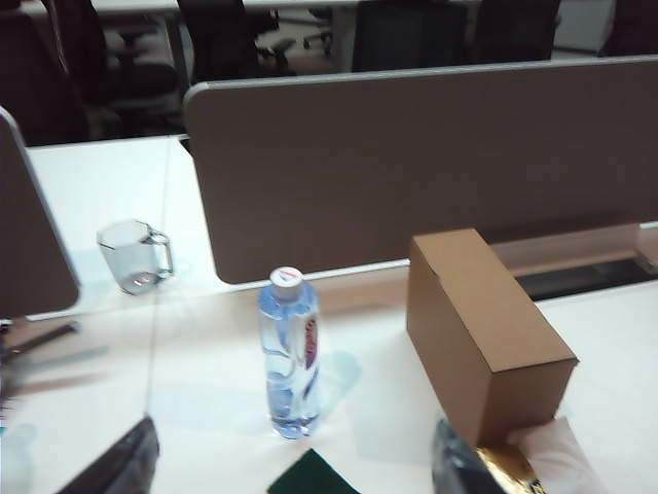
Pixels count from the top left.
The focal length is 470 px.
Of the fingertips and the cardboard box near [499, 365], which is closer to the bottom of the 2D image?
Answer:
the fingertips
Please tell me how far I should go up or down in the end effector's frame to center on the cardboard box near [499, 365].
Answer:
down 23.8 cm
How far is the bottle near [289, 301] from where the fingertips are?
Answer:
37.2 cm
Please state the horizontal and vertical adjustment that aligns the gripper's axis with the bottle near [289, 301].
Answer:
left 4.2 cm, then down 19.2 cm
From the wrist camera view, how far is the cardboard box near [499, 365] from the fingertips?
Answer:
40.0 cm
